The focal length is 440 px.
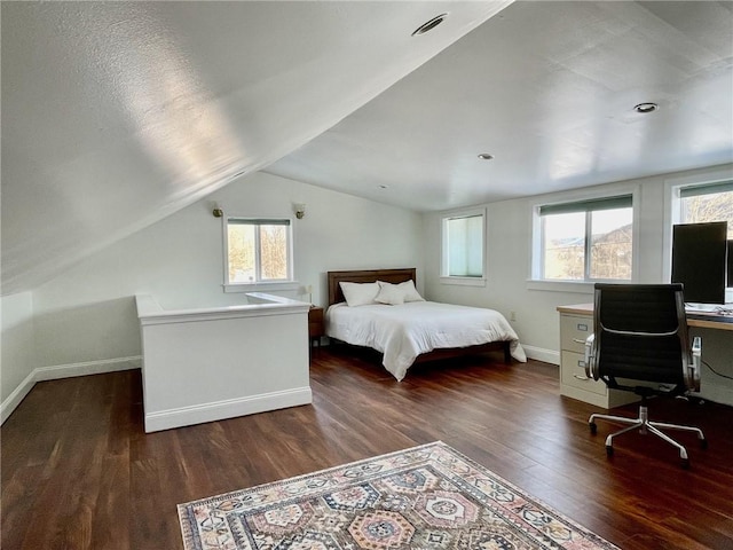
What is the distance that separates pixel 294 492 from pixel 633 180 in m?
4.06

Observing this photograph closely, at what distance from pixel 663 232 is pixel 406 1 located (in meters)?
3.84

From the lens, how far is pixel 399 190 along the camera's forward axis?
18.8 feet

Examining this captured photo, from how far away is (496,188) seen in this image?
5.00 meters

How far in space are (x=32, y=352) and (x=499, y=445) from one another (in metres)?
4.60

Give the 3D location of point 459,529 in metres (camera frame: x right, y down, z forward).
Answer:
(0.42, 1.14, 1.95)

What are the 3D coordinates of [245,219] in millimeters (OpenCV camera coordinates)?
(-1586, -729, 5734)

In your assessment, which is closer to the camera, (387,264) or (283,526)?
(283,526)

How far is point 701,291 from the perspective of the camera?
3.24 meters

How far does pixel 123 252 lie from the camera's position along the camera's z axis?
5.01m

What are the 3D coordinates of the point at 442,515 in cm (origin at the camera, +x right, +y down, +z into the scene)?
(36, 113, 206)

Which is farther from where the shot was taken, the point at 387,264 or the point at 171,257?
the point at 387,264

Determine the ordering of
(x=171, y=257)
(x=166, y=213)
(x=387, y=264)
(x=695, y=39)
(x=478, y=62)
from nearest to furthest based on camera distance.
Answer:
(x=695, y=39) < (x=478, y=62) < (x=166, y=213) < (x=171, y=257) < (x=387, y=264)

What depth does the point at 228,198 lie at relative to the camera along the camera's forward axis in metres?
5.58

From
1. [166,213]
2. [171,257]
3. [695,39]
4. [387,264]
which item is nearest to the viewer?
[695,39]

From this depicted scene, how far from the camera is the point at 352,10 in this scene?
37.7 inches

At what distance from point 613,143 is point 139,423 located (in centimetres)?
416

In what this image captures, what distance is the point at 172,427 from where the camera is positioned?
3.19 meters

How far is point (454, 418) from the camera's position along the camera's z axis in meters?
3.34

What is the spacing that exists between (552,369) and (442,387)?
4.71 ft

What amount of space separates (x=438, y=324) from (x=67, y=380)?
395cm

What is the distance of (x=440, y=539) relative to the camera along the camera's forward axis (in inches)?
74.0

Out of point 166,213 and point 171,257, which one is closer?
point 166,213
